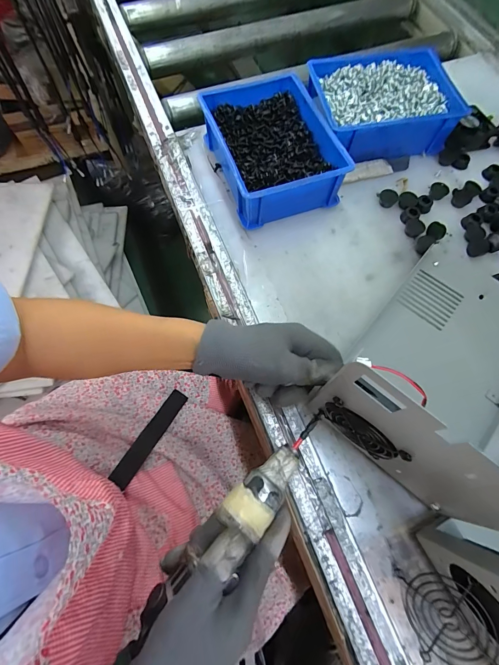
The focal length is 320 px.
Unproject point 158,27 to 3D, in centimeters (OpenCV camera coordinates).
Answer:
(-19.3, -64.7, 68.4)

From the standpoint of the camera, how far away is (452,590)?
0.857 feet

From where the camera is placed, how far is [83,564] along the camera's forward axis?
0.173m

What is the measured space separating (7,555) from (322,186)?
44.2cm

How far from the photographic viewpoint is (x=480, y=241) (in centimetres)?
41.4

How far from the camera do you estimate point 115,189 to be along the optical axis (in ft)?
3.984

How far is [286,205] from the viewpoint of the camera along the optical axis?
0.421 m

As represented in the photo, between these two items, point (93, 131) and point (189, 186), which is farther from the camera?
point (93, 131)

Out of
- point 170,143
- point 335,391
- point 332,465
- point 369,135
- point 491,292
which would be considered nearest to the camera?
point 335,391

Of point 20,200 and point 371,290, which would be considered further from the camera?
point 20,200

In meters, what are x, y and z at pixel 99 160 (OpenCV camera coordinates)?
(-0.549, -0.634, 1.185)

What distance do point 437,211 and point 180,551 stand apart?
1.657 feet

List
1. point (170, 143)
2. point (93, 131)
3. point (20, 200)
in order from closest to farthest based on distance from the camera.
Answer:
point (170, 143) → point (20, 200) → point (93, 131)

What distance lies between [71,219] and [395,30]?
3.197ft

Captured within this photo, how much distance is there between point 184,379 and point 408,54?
58.5 cm

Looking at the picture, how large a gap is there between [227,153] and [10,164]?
1053 millimetres

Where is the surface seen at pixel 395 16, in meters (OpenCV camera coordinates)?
(0.311, -0.672, 0.686)

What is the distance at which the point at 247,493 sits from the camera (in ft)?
0.878

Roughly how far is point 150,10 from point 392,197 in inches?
25.78

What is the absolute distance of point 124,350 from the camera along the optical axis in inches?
12.22

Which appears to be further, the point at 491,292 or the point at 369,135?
the point at 369,135

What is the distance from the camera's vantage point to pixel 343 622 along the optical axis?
0.279 m

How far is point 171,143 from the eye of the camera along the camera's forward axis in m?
0.486
